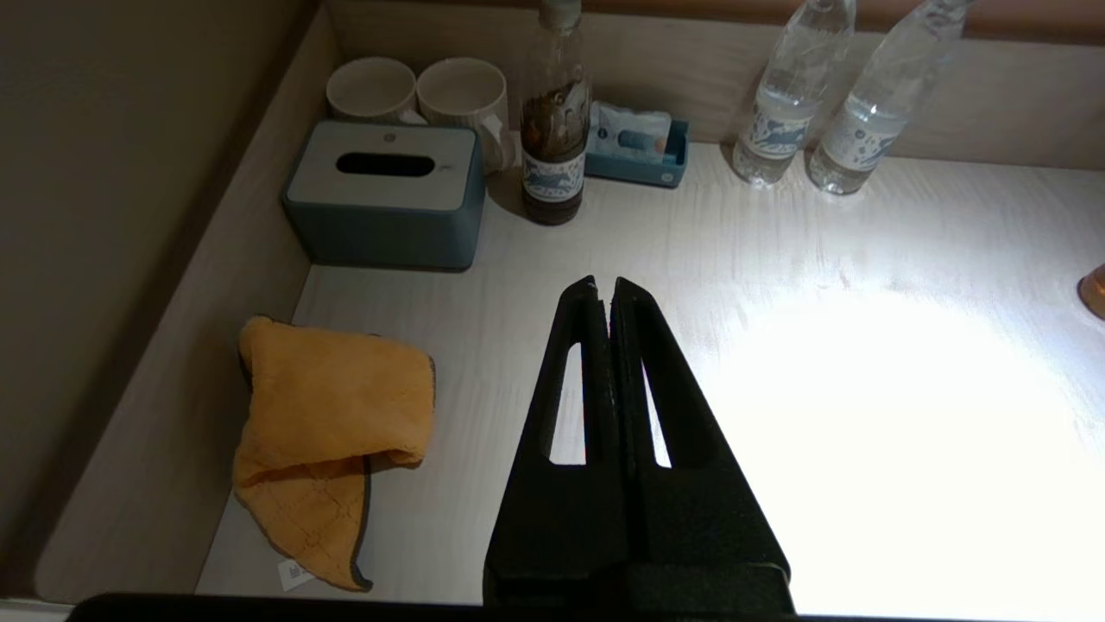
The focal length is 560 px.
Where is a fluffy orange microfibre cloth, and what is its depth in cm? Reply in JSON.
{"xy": [343, 385], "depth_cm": 42.2}
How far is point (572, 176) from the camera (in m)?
0.541
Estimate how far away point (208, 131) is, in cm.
40.9
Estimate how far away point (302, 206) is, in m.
0.484
